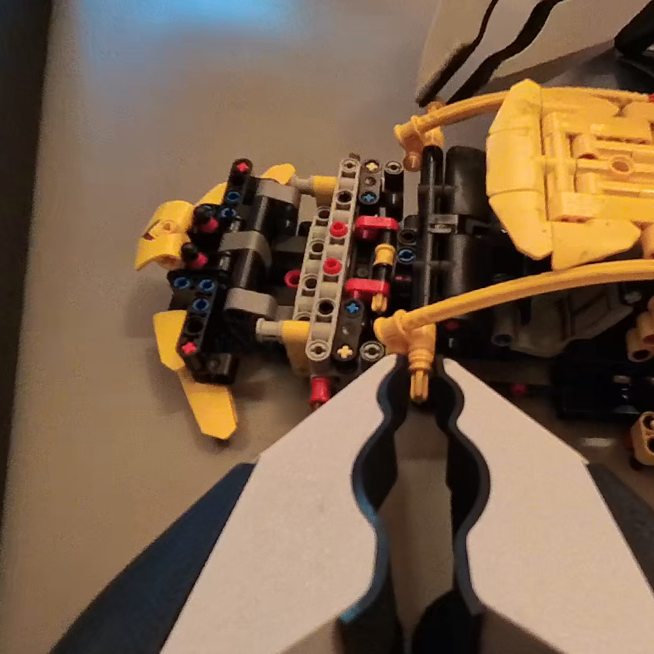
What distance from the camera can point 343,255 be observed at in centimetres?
18.3

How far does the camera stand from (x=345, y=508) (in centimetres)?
8.3

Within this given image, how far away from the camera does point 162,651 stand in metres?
0.06

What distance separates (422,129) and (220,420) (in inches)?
4.59

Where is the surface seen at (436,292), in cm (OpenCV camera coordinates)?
(3.3, -0.9, 15.4)

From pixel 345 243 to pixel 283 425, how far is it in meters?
0.06

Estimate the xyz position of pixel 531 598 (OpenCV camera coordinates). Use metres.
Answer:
(0.027, 0.036, 0.062)

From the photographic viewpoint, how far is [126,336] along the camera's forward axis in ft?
0.68

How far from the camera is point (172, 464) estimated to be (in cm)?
17.5

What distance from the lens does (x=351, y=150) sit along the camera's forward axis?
256mm

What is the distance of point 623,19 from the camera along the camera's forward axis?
184mm

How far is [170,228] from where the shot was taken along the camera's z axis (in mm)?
194

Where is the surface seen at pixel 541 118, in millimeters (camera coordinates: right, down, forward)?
(62, -58, 154)

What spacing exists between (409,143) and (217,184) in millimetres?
80

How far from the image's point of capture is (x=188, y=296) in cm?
18.8
